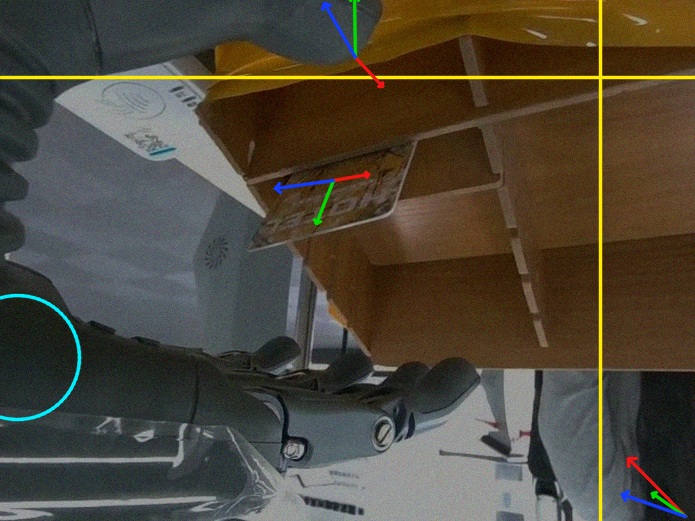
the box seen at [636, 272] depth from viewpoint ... 22.3 cm
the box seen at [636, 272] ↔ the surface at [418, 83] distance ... 14.3 cm
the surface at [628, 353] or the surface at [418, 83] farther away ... The surface at [628, 353]
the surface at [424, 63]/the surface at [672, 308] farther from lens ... The surface at [672, 308]
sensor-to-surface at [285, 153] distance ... 18.7 cm
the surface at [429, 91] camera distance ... 16.2 cm
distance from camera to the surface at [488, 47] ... 15.4 cm
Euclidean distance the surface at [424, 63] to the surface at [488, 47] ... 2.3 cm
